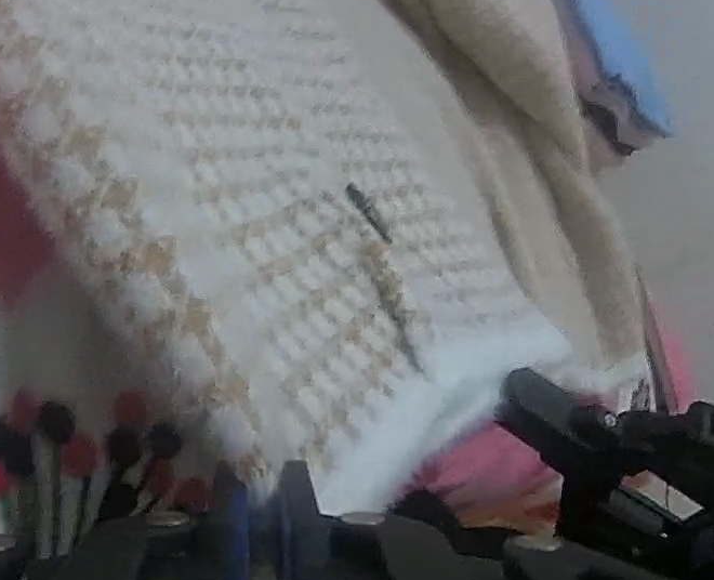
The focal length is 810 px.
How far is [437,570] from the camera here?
8.9 cm

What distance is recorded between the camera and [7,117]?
0.156m

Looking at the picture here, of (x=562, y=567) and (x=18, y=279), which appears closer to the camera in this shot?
(x=562, y=567)

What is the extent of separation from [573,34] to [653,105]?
0.512 feet

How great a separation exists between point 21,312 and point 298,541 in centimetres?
10.3

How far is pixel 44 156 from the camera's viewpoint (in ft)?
0.510

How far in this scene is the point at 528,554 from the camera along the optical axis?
0.093 m

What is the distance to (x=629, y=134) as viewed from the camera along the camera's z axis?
2.719ft

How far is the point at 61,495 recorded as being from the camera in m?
0.168

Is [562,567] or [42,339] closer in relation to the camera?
[562,567]

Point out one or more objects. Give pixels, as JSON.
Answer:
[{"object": "cream knitted cardigan", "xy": [209, 33]}]

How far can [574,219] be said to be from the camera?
1.847 feet

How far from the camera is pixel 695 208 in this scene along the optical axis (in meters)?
1.498

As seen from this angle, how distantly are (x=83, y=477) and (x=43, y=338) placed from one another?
3.4cm

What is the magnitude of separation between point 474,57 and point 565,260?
158mm

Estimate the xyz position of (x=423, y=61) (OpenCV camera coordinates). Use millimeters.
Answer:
(47, -154, 523)

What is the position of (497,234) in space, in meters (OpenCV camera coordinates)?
(0.085, -0.033, 0.475)
